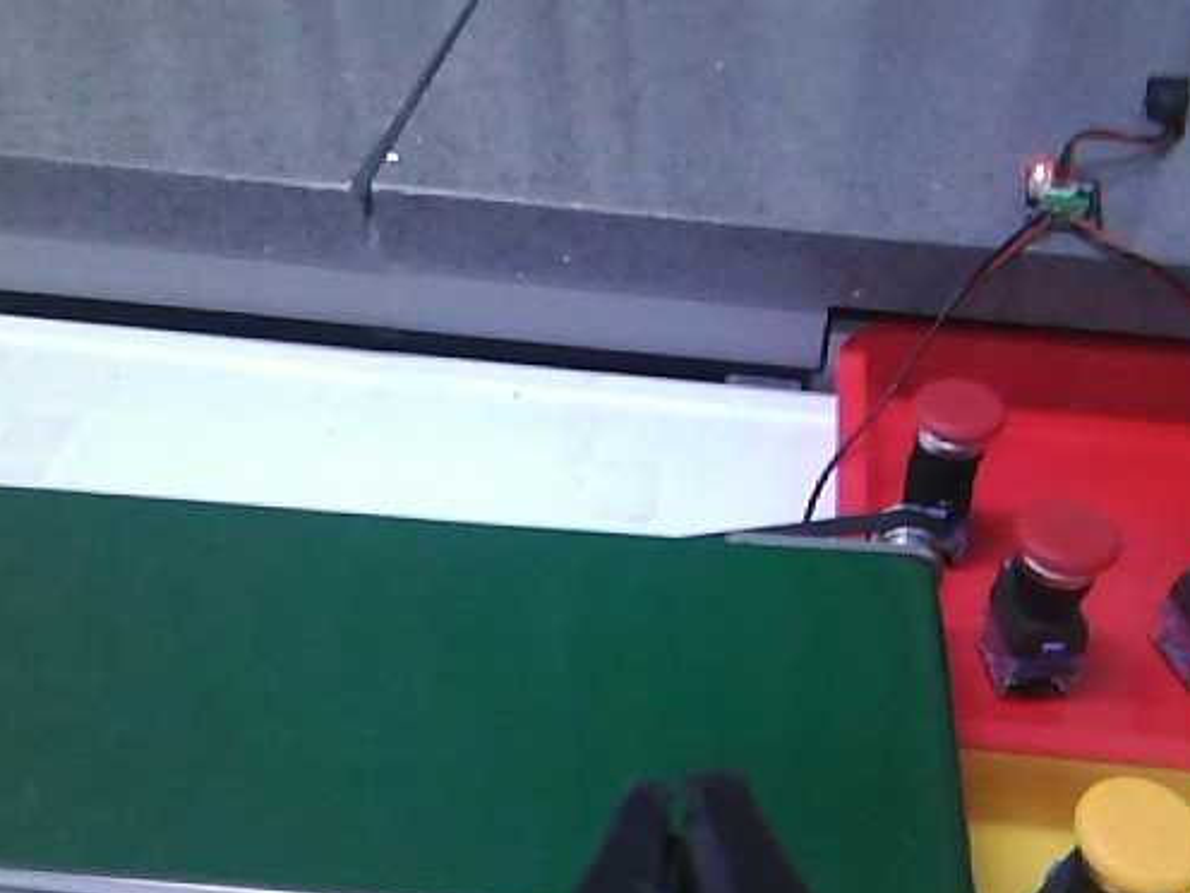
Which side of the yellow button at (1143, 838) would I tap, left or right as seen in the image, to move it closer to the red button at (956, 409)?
right
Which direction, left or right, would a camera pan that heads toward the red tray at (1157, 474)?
right
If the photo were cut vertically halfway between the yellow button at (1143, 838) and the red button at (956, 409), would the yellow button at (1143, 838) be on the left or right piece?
right
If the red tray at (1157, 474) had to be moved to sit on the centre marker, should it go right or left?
left
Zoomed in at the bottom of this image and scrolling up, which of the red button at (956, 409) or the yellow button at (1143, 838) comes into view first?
the yellow button
